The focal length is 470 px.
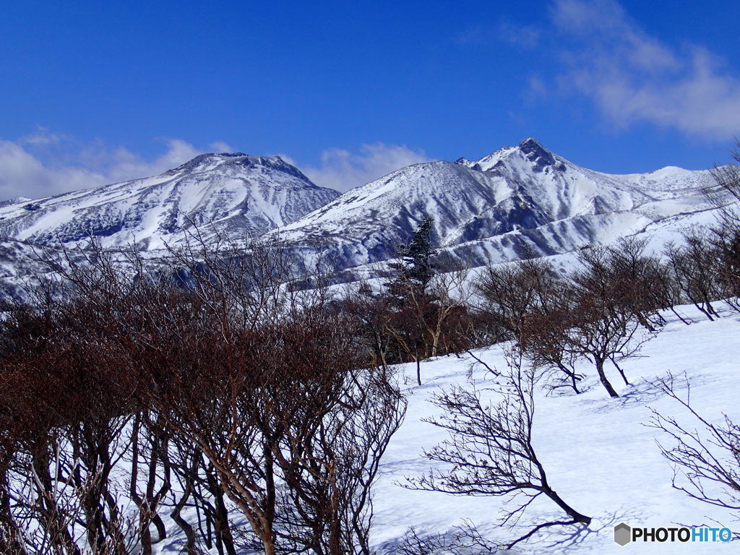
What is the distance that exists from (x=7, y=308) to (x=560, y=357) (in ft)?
88.6

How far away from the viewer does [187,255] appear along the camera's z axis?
6117 mm

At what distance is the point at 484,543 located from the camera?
9117mm

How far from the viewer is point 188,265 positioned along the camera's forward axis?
523 cm

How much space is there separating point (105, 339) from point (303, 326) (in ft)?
8.76

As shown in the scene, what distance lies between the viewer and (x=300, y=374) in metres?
6.91

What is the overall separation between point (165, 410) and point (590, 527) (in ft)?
25.4

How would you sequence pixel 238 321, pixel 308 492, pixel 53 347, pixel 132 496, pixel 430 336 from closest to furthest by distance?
pixel 238 321
pixel 308 492
pixel 132 496
pixel 53 347
pixel 430 336

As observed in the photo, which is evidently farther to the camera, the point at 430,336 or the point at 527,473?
the point at 430,336

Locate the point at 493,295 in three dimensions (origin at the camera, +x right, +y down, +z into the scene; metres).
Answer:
(9.68, 1.38, 36.91)

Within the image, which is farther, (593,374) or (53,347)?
(593,374)

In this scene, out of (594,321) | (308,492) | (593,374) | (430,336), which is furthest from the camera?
(430,336)

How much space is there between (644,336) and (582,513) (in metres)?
20.3

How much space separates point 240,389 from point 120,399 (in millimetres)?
4018

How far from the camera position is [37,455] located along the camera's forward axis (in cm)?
779

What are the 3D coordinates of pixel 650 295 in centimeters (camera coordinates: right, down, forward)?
(1839, 116, 3094)

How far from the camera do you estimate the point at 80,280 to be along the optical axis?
5.58 m

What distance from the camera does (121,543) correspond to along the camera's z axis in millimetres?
4812

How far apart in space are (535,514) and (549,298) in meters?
25.4

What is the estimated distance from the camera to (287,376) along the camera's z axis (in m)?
6.82

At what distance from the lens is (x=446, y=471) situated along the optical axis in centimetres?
1407

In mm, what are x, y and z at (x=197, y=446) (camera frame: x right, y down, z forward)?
(-2423, 2372, 6641)
